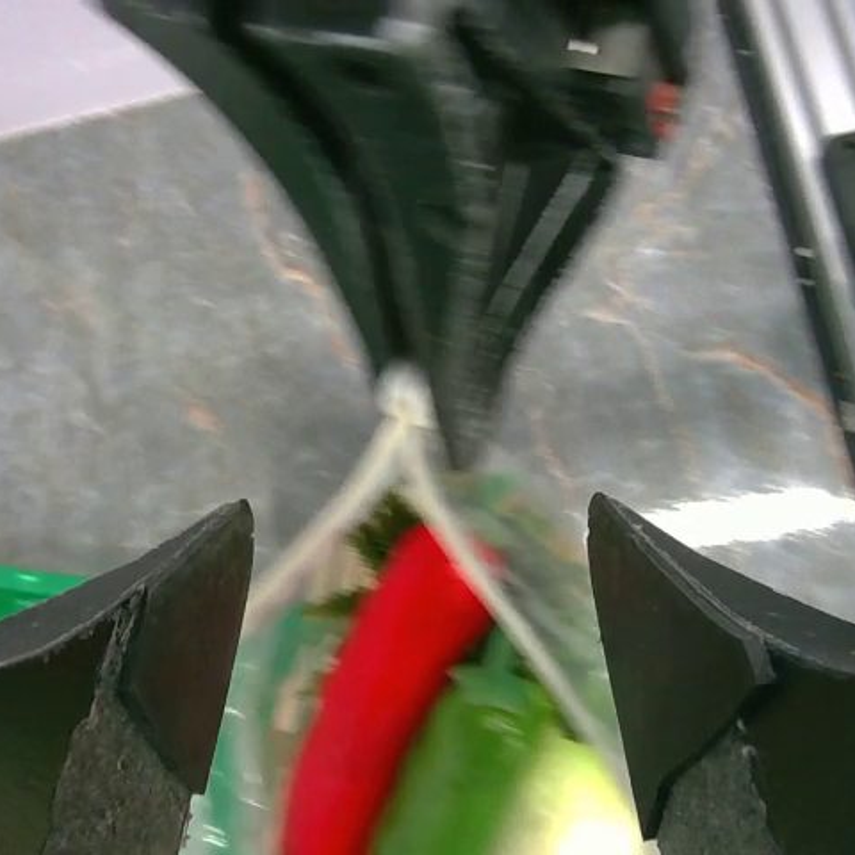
Should the TCP slide left or right to align with the green pepper seen at column 485, row 731? Reply in plain English.
For the green pepper seen at column 485, row 731, it's right.
